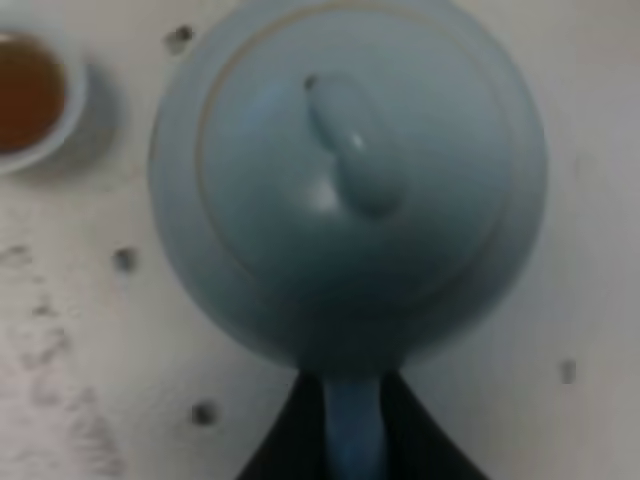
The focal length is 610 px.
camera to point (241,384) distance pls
250 millimetres
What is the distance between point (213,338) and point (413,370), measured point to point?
88 millimetres
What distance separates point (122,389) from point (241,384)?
46 millimetres
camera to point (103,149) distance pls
245 millimetres
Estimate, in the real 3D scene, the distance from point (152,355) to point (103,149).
85 millimetres
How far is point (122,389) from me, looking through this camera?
239 millimetres
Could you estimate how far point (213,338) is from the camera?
249 millimetres
